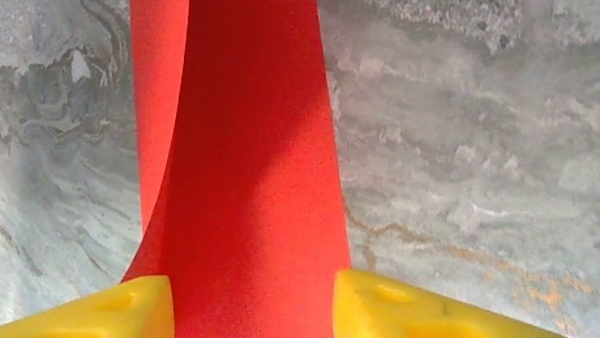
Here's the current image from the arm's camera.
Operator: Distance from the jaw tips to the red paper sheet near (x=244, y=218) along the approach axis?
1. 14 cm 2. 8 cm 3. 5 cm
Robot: 2. 8 cm
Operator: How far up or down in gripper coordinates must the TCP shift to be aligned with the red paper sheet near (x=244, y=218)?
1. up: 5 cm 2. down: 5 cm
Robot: 2. down: 5 cm
